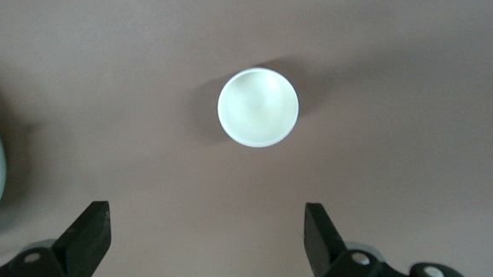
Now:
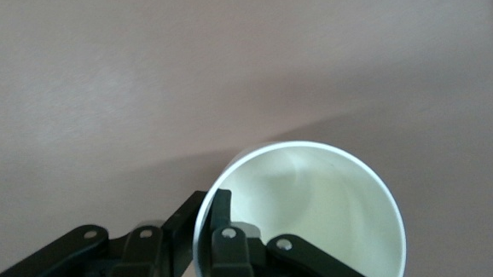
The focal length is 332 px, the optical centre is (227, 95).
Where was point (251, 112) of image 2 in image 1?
[273, 10]
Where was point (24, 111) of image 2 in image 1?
[133, 21]
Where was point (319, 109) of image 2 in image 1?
[316, 5]
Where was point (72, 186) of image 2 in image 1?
[167, 64]
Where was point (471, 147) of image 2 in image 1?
[416, 22]
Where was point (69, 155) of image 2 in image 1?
[163, 46]
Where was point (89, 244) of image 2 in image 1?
on the gripper
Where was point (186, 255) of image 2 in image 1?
on the gripper
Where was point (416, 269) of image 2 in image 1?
[378, 100]
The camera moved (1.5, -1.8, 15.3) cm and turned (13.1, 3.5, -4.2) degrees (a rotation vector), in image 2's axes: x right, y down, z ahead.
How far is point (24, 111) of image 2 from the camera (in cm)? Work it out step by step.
Same point in image 1: (133, 21)
Lens distortion: small
Without the rotation = (133, 21) rotated by (-13.1, -3.5, 4.2) degrees = (116, 90)
Disparity in x = 116 - 24 = 92 px
Pixels from centre = 116 - 227 = -111 px
Depth = (focal length * move right - pixels from centre * move ahead) / disparity = (332 * 1.5 - (-111) * 15.3) / 92 = (498 - (-1698.3)) / 92 = 2196.3 / 92 = 23.9 cm
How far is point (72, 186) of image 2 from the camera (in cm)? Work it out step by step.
Same point in image 1: (167, 64)
Lens distortion: small
Without the rotation = (167, 64) rotated by (-13.1, -3.5, 4.2) degrees = (145, 135)
Disparity in x = 145 - 72 = 73 px
Pixels from centre = 145 - 227 = -82 px
Depth = (focal length * move right - pixels from centre * move ahead) / disparity = (332 * 1.5 - (-82) * 15.3) / 73 = (498 - (-1254.6)) / 73 = 1752.6 / 73 = 24.0 cm
